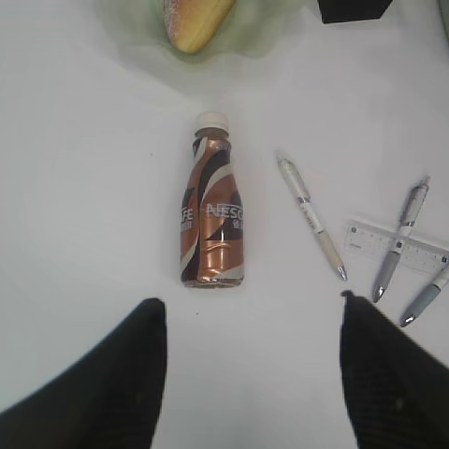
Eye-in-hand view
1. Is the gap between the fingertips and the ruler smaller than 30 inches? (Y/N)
Y
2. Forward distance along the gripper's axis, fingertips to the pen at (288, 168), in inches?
13.9
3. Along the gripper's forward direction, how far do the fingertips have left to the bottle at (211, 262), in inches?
9.7
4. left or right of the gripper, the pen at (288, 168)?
right
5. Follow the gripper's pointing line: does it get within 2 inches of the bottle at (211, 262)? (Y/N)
N
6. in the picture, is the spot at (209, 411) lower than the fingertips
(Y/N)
Y
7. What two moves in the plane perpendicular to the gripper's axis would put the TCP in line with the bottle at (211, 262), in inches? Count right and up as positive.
(-1.3, -4.3)
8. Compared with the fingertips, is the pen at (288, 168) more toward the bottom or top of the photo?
top
